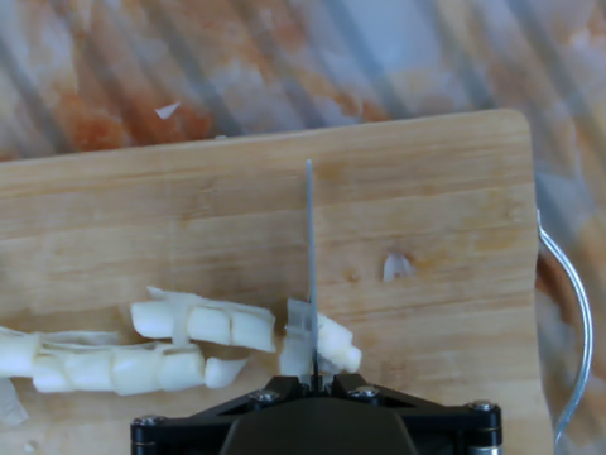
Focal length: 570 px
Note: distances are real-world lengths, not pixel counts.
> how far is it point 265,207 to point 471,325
0.122 m
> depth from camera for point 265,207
0.290 m
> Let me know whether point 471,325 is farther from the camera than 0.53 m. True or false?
false
